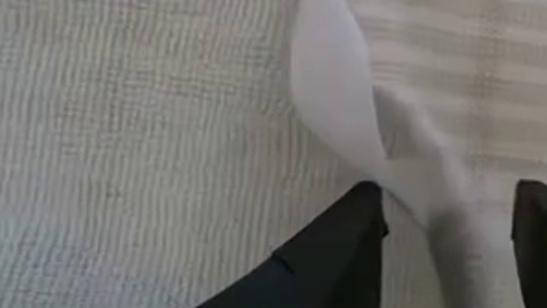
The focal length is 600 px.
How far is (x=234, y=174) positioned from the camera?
0.429 feet

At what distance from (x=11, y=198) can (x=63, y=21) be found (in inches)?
1.49

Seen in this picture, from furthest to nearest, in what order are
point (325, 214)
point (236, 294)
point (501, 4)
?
1. point (501, 4)
2. point (325, 214)
3. point (236, 294)

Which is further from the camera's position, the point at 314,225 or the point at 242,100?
the point at 242,100

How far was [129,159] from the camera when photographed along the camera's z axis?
0.133 metres

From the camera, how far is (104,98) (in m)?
0.133

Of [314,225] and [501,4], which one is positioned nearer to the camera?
[314,225]

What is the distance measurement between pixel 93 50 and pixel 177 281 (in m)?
0.052

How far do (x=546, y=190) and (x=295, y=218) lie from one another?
53 millimetres

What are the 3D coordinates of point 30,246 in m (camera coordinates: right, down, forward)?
(-0.049, 0.019, 0.135)

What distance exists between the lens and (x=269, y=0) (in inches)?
5.05

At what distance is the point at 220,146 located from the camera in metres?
0.131

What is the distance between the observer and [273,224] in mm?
129

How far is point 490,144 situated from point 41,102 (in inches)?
3.70

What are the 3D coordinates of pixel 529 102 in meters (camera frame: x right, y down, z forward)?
(0.054, -0.011, 0.119)

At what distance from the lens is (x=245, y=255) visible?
0.432ft

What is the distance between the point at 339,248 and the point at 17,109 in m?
0.085

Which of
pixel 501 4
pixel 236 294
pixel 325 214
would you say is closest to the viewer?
pixel 236 294

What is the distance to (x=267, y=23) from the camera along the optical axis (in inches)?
5.07

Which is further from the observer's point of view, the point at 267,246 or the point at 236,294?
the point at 267,246

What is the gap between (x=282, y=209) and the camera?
0.128 meters

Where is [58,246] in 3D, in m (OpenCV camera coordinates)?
(-0.044, 0.019, 0.135)

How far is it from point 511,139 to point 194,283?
0.241 feet
